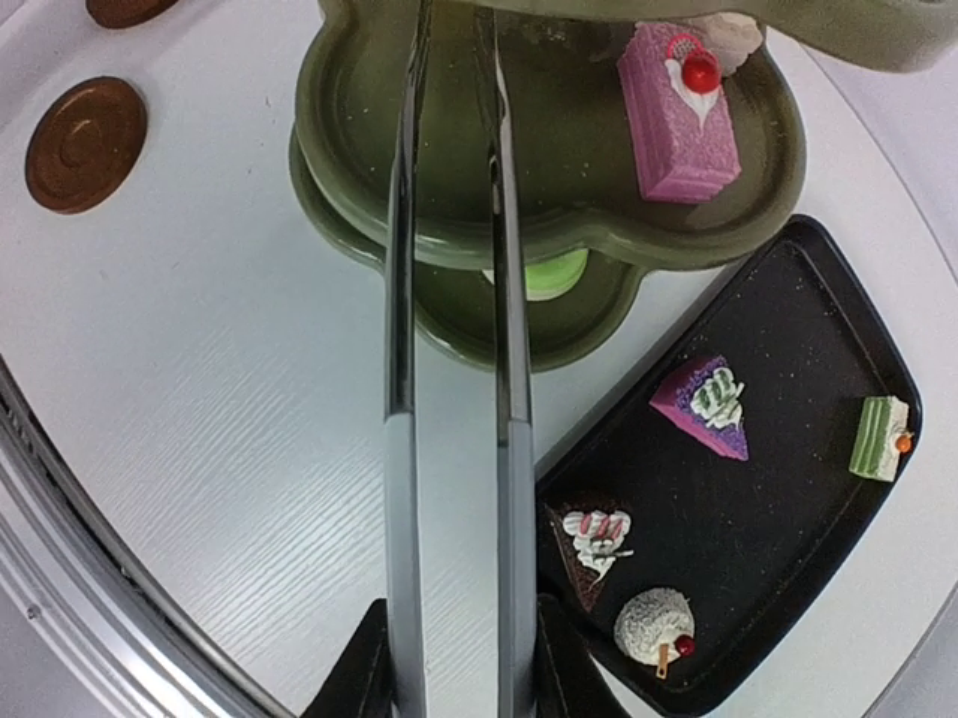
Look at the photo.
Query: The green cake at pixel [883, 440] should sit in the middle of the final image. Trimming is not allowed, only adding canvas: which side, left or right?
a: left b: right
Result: b
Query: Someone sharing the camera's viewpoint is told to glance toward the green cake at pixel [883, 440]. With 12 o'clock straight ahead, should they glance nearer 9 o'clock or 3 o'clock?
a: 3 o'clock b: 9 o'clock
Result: a
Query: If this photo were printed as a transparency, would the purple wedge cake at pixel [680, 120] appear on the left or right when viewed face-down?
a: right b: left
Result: b
